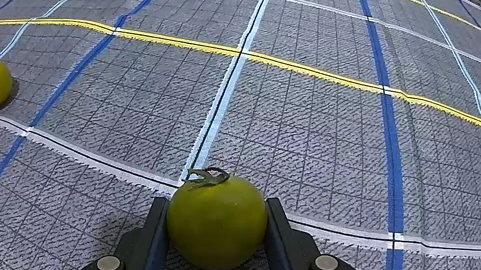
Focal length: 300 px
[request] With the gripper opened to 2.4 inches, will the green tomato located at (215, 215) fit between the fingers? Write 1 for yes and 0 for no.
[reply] 1
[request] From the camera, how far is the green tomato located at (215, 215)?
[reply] 95 millimeters
